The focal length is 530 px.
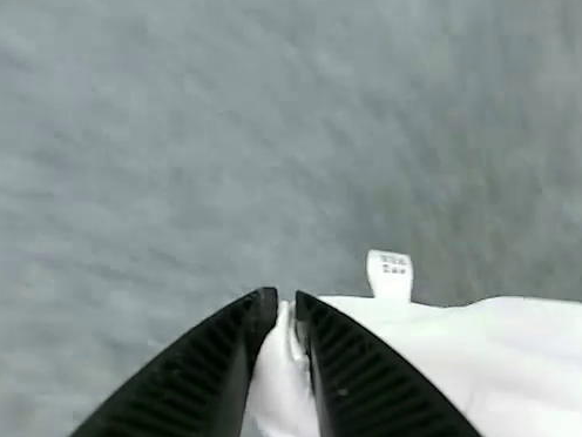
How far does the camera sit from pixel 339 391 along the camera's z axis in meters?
0.10

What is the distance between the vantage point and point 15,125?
0.610 feet

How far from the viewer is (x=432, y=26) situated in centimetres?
19.6

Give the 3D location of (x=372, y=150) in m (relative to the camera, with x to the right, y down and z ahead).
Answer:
(0.030, -0.025, 0.198)

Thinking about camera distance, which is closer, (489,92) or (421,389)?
(421,389)

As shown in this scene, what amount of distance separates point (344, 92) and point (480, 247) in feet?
0.26

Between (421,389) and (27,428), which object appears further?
(27,428)

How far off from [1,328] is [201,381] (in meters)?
0.13

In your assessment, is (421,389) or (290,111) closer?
(421,389)

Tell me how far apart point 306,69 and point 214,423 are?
0.14 metres

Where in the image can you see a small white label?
(388, 274)

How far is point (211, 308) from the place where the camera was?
0.648ft

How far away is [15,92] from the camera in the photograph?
0.606 feet

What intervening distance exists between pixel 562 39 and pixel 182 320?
0.18 m

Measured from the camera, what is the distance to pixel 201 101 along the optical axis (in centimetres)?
19.1

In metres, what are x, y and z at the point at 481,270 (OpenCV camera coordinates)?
(0.074, 0.020, 0.206)

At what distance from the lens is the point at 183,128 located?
0.19 m

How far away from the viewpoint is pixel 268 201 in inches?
7.75
